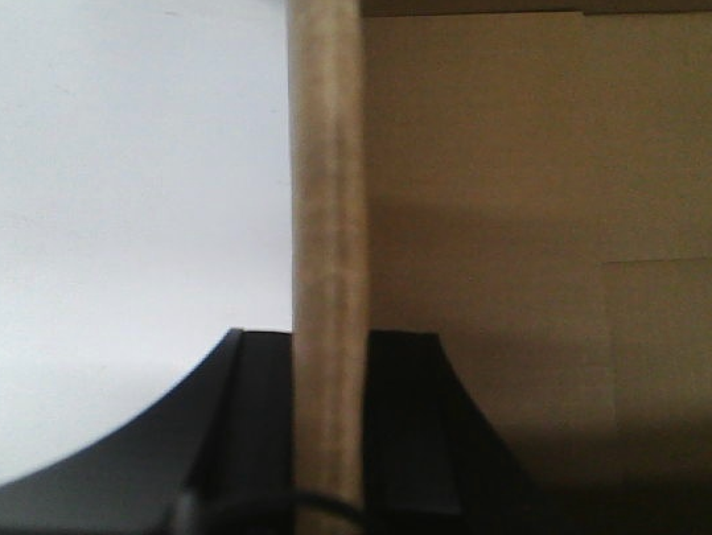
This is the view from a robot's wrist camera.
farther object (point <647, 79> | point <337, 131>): Point <647, 79>.
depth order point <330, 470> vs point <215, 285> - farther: Point <215, 285>.
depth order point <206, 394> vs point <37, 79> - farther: Point <37, 79>.
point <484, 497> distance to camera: 7.2 centimeters.
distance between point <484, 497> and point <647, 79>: 32.1 centimeters.
